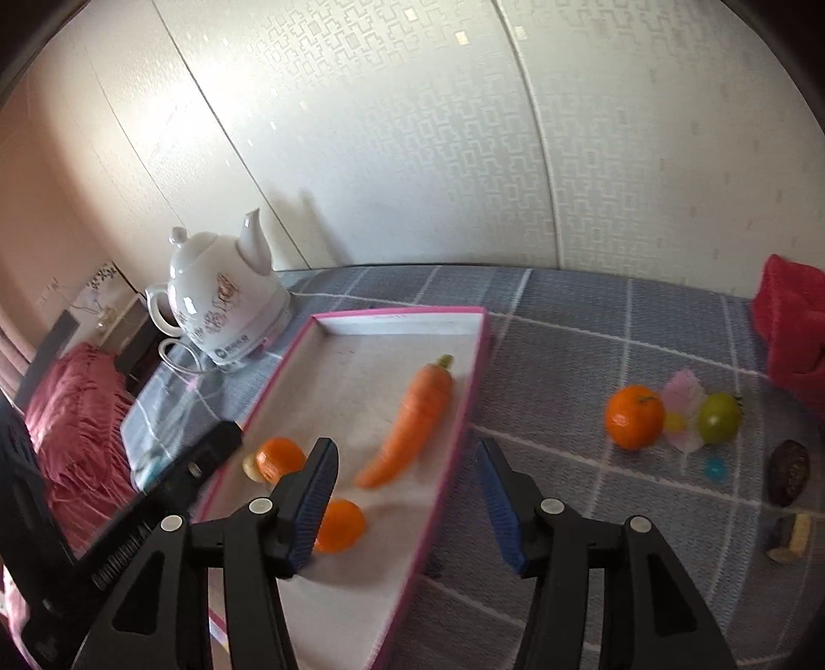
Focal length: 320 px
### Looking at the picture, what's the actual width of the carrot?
3 cm

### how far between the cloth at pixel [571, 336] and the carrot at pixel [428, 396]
12 cm

